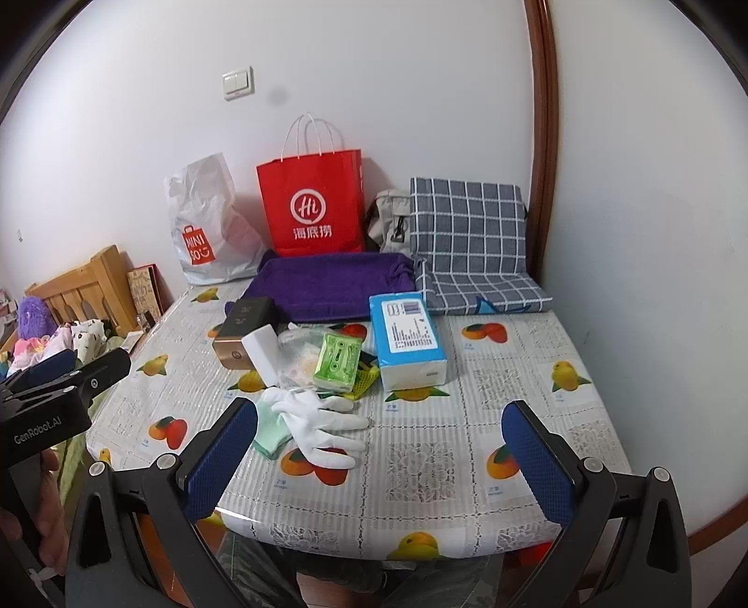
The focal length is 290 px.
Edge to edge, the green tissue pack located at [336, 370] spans five centimetres.
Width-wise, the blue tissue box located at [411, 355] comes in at nine centimetres.
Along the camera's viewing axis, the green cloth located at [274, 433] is thirty-four centimetres out.
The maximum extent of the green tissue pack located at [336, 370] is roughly eight centimetres.
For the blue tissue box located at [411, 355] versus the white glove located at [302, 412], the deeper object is the blue tissue box.
